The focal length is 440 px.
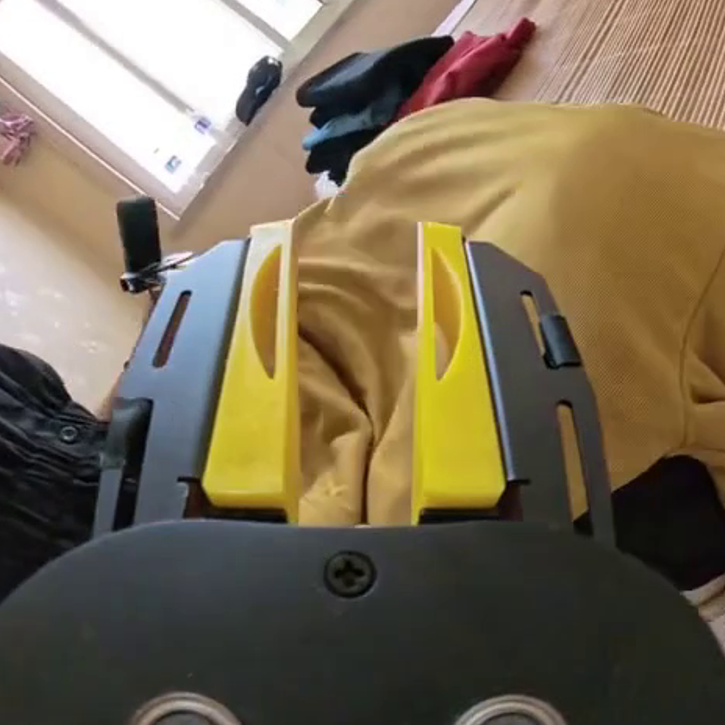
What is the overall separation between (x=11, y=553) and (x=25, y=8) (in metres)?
2.68

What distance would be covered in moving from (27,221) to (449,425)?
217.3 centimetres

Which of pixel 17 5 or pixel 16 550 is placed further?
pixel 17 5

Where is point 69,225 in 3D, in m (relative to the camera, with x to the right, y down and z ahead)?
(-1.423, -0.580, 1.764)

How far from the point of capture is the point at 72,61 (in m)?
1.58

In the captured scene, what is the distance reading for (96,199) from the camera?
1.79m

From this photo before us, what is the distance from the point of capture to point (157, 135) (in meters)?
1.89

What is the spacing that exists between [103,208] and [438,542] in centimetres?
229.2

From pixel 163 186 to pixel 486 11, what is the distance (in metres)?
1.73

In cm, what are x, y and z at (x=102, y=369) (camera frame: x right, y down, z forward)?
(-80.3, 6.0, 124.4)

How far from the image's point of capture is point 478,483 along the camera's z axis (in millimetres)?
70

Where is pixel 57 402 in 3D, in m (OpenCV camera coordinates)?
(-0.282, 0.053, 0.360)

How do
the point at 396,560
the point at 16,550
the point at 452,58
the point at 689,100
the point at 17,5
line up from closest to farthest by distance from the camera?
the point at 396,560 < the point at 16,550 < the point at 689,100 < the point at 452,58 < the point at 17,5

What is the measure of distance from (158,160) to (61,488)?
216.6 centimetres

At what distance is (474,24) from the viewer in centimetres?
105.0

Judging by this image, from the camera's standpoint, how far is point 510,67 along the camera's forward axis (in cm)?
71.9

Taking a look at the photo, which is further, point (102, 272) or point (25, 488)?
point (102, 272)

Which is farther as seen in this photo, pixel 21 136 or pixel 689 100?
pixel 21 136

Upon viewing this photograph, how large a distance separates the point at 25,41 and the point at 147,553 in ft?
8.96

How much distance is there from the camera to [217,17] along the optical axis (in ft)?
5.65

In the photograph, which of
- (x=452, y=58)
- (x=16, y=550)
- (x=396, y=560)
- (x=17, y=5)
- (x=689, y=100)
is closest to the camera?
(x=396, y=560)

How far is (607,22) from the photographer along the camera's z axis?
50.6cm

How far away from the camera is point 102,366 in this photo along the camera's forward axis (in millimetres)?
1255
